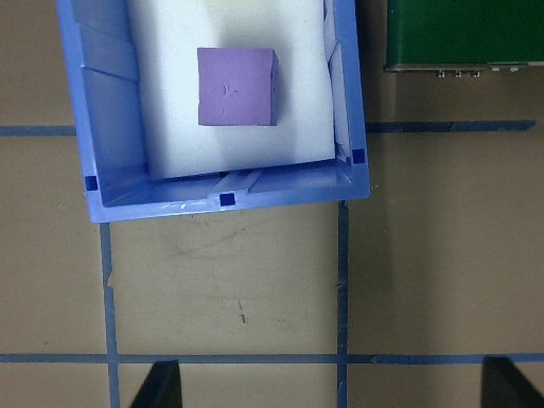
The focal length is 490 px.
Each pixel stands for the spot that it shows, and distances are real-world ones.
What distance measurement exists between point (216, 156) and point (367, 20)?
18.9cm

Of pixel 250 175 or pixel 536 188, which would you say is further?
pixel 536 188

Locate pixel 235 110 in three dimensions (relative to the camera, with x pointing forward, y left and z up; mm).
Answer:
(382, 28, 73)

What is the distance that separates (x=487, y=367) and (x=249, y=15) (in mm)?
370

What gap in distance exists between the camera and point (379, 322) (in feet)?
1.65

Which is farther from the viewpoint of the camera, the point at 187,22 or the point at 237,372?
the point at 237,372

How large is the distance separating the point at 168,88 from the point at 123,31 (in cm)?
5.9

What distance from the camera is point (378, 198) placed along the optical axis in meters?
0.48

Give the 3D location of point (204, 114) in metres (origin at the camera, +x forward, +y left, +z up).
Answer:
(0.384, 0.053, 0.070)

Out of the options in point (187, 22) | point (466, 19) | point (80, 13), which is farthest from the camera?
point (187, 22)

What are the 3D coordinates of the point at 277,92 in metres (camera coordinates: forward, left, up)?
(0.437, -0.005, 0.100)

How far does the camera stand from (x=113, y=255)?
0.51m

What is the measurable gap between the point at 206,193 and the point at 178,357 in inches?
9.20

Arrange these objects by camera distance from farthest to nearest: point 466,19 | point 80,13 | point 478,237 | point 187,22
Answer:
point 478,237
point 187,22
point 466,19
point 80,13

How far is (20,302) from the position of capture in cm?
52.5

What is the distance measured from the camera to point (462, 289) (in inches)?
19.35

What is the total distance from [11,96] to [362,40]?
0.34 meters

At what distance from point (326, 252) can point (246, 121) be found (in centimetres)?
17.5

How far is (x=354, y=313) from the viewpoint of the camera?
1.650ft

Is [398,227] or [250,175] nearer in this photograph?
[250,175]

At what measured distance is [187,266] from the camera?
50.6 centimetres

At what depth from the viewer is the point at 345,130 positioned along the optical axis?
36.3 centimetres

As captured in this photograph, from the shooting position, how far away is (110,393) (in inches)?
21.12
